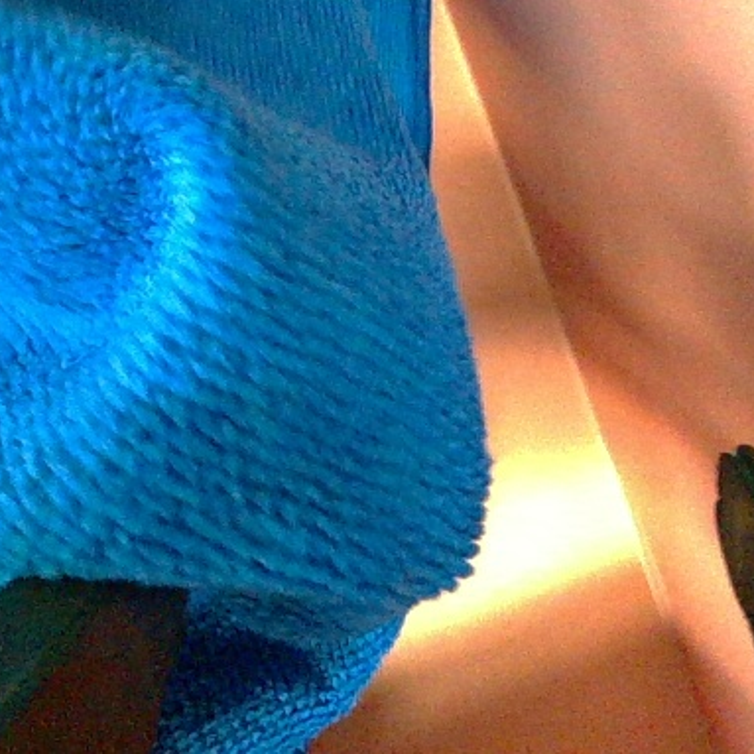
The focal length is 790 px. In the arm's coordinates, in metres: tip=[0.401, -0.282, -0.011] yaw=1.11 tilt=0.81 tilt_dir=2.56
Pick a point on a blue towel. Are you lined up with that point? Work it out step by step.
Blue towel: pixel (85, 260)
Going straight down, the gripper lands at: (442, 467)
Gap right in the picture ~ -0.041 m
Gap up in the picture ~ 0.017 m
Picture right, in the arm's axes = (cos(yaw), sin(yaw)) = (cos(1.11), sin(1.11)) = (0.445, 0.896)
Picture up, in the arm's axes = (-sin(yaw), cos(yaw)) = (-0.896, 0.445)
Move = gap right * picture right + gap up * picture up = -0.041 * (0.445, 0.896) + 0.017 * (-0.896, 0.445) = (-0.033, -0.029) m
Goal = tip + move = (0.401, -0.282) + (-0.033, -0.029) = (0.368, -0.311) m
Distance to move = sqrt((-0.033)**2 + (-0.029)**2) = 0.044 m
Lined up (within 0.02 m)? 0.044 >= 0.02, so no
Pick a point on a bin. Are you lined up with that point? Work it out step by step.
Bin: pixel (676, 144)
Going straight down, the gripper lands at: (442, 467)
Gap right in the picture ~ 0.030 m
Gap up in the picture ~ 0.043 m
Picture right, in the arm's axes = (cos(yaw), sin(yaw)) = (cos(1.11), sin(1.11)) = (0.445, 0.896)
Picture up, in the arm's axes = (-sin(yaw), cos(yaw)) = (-0.896, 0.445)
Move = gap right * picture right + gap up * picture up = 0.030 * (0.445, 0.896) + 0.043 * (-0.896, 0.445) = (-0.025, 0.046) m
Goal = tip + move = (0.401, -0.282) + (-0.025, 0.046) = (0.376, -0.236) m
Distance to move = sqrt((-0.025)**2 + 0.046**2) = 0.052 m
Lined up (within 0.02 m)? 0.052 >= 0.02, so no
